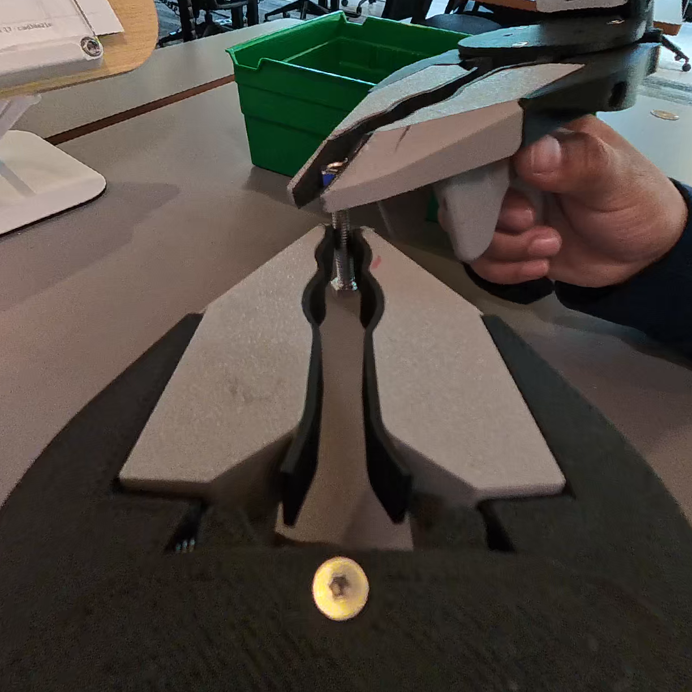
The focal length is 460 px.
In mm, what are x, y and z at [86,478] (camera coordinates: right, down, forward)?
(-37, 18, 69)

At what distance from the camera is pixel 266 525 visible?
0.660 feet

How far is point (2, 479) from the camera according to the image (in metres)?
0.210

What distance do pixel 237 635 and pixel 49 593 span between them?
2.4 cm

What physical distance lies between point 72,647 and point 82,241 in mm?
329

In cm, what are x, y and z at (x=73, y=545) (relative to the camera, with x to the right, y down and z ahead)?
(-3.4, 2.4, 6.2)

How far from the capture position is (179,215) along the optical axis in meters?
0.347

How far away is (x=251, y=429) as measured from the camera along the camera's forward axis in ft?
0.245

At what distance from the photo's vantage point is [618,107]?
13.7 cm

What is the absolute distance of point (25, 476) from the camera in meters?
0.069

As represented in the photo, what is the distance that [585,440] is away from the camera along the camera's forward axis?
0.073 meters

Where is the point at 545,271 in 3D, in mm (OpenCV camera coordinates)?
(98, -39, 219)

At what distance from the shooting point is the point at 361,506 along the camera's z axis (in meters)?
0.216

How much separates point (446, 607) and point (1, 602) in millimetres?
50

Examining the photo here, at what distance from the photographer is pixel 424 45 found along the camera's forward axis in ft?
1.434

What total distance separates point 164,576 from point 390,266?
0.252ft
